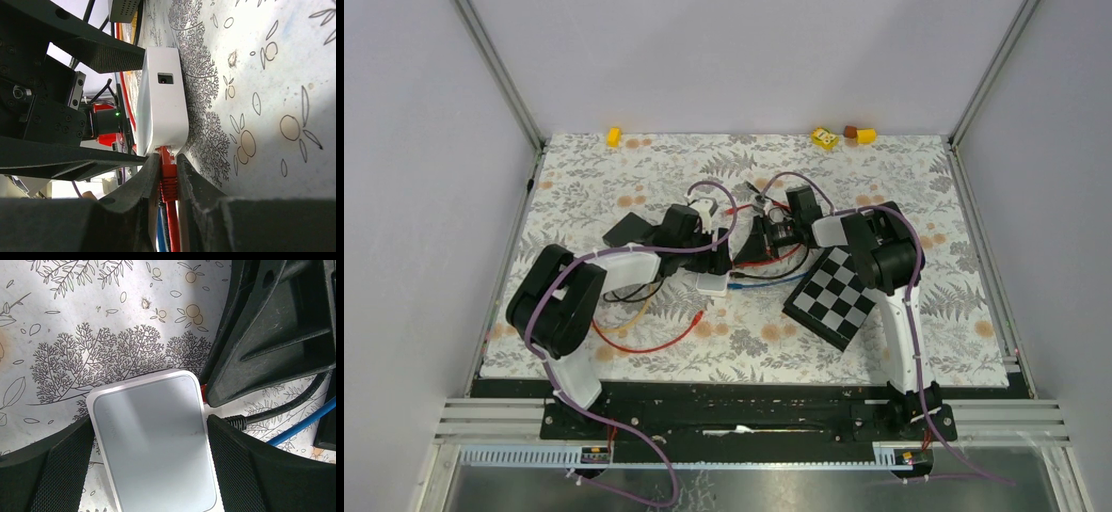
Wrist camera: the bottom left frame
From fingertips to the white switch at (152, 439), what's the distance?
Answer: About 1.5 centimeters from the white switch at (152, 439).
